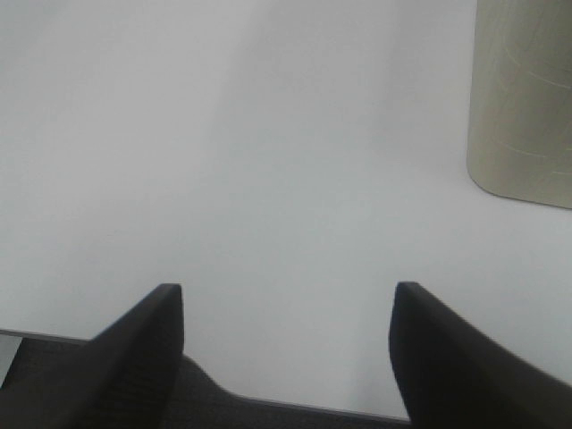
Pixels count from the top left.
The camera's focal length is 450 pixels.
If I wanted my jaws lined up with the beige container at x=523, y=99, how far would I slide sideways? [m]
right: 0.154 meters
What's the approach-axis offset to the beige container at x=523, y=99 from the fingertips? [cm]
18.5 centimeters
